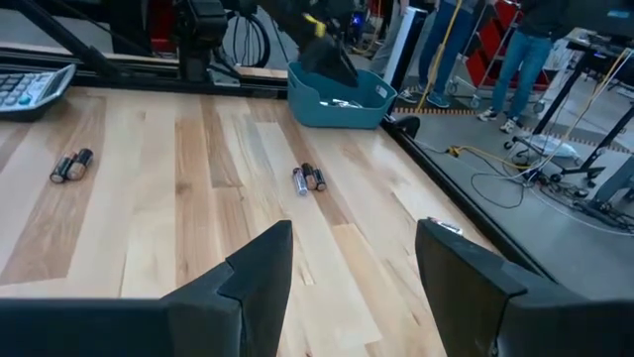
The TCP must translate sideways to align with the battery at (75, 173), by 0.295 metres to the left.
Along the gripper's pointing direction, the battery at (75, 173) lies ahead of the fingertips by 0.248 metres.
